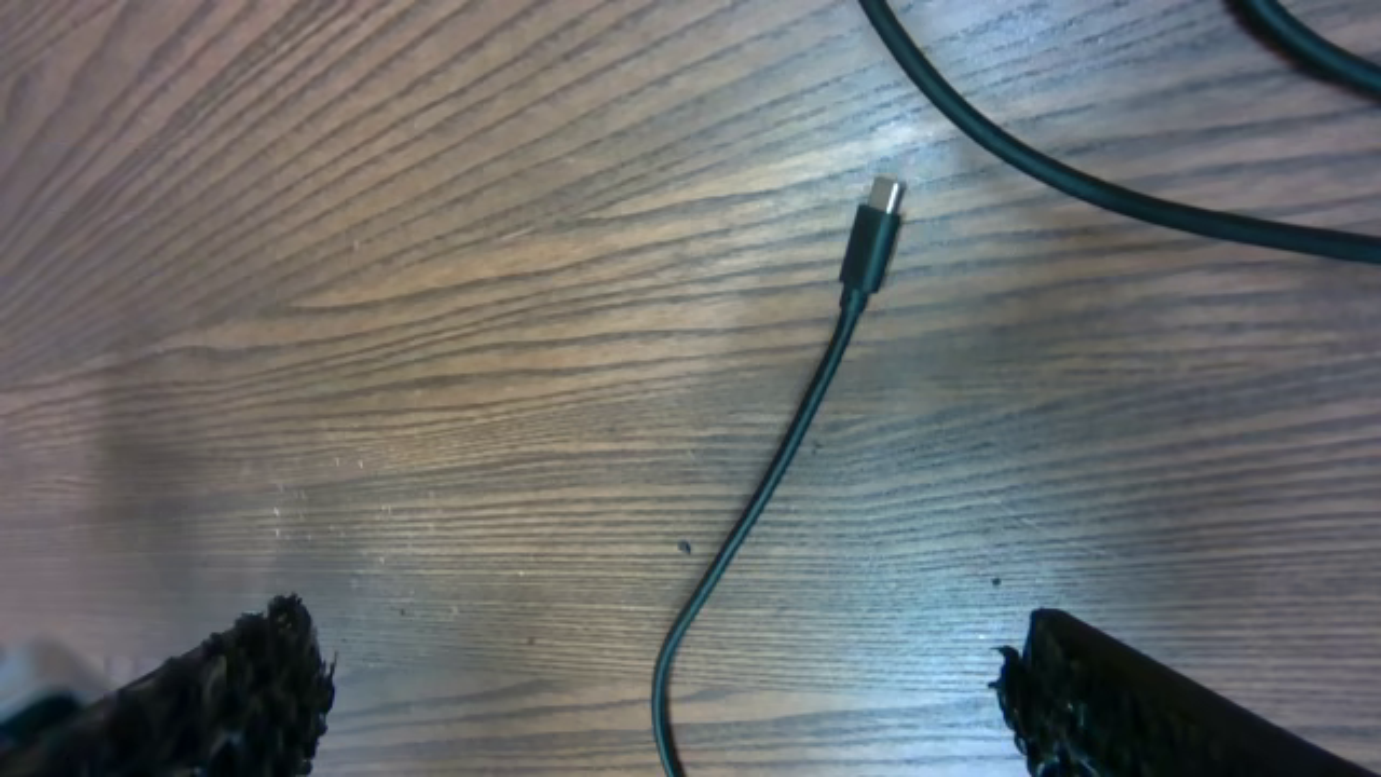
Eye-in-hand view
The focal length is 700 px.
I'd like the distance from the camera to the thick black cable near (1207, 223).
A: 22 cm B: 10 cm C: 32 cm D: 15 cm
D
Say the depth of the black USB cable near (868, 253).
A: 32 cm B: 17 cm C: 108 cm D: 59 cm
B
